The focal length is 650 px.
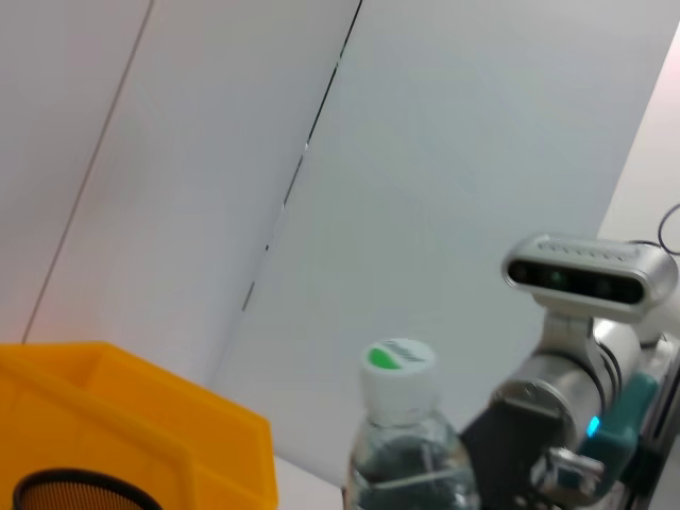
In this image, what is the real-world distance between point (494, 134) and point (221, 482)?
551 mm

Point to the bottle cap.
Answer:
(400, 372)

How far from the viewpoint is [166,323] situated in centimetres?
72.7

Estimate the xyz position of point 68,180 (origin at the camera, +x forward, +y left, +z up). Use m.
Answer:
(0.502, 0.203, 0.060)

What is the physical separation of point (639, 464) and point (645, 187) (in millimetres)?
1168

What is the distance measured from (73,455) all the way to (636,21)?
2.625 ft

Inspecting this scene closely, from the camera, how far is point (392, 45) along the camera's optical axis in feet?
2.929

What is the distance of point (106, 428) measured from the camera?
0.462 metres

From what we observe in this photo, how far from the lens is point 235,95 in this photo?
2.244 feet

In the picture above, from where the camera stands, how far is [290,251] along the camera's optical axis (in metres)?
0.903

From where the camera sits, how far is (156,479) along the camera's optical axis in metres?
0.448

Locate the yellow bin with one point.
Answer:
(139,419)

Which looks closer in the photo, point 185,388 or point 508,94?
point 185,388

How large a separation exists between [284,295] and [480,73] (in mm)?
399

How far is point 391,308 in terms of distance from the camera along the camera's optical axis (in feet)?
2.837

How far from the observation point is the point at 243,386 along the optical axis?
90.5cm

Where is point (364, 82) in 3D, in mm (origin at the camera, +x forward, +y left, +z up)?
(898, -44, 243)

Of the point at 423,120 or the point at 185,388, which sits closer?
the point at 185,388

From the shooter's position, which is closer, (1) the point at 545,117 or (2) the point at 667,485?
(1) the point at 545,117
